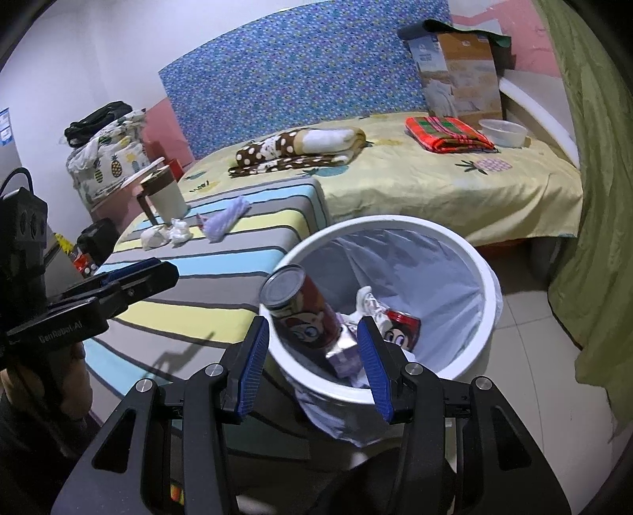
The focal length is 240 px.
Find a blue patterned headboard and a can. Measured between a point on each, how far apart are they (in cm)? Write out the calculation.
Blue patterned headboard: at (313, 63), depth ≈ 106.7 cm
Can: at (302, 315), depth ≈ 21.9 cm
Gap in the image plane ≈ 121.0 cm
Depth gap = 106.7 - 21.9 = 84.8 cm
Total distance = sqrt(gap in the image plane^2 + depth gap^2) = sqrt(121.0^2 + 84.8^2) = 147.8 cm
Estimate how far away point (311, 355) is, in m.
0.250
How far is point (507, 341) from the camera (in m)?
0.560
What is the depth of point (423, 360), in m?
0.257
